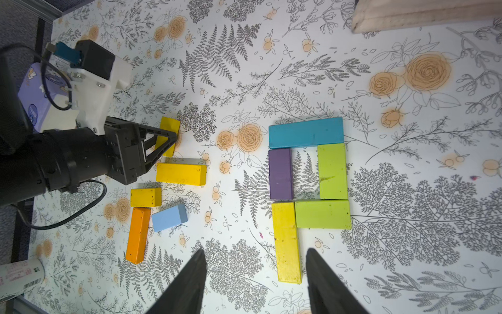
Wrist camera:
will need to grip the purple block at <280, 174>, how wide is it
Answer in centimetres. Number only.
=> 3.0
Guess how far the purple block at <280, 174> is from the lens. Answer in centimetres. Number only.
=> 22.7
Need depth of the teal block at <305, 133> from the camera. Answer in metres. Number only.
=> 0.219
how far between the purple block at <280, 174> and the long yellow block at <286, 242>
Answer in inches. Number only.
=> 3.1
